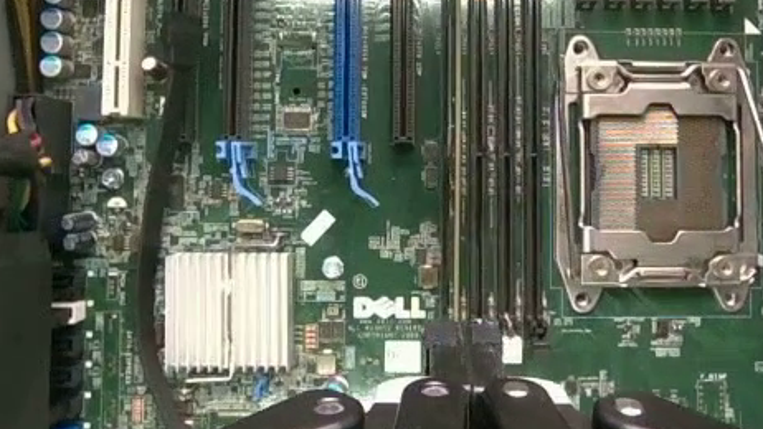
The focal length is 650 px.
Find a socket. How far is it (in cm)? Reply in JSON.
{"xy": [654, 169], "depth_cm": 24.4}
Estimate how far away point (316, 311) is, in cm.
24.2
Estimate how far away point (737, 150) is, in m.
0.241
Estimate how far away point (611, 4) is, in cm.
24.6
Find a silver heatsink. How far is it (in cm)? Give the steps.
Position in the image: (230, 311)
Opposite edges: (167, 311), (293, 311)
Span in pixels = 293 - 167 = 126 px
Real span ~ 4.5 cm
Distance = focal length * real span / span in pixels = 650 * 4.5 / 126 = 23.2 cm
